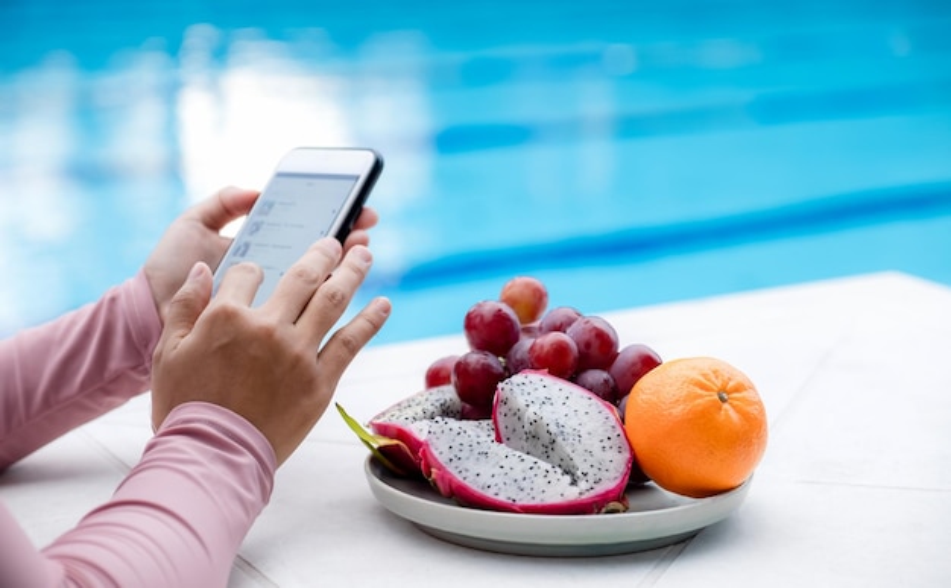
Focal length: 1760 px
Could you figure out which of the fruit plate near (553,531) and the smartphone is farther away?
Comparing the fruit plate near (553,531) with the smartphone, the object at greater depth is the smartphone.

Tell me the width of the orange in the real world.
To grasp the orange, the gripper must open about 0.077 m.

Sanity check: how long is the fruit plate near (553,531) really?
The real-world length of the fruit plate near (553,531) comes to approximately 0.185 m.

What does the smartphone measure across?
The width of the smartphone is 0.060 m.

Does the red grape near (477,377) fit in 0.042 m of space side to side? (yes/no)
Yes.

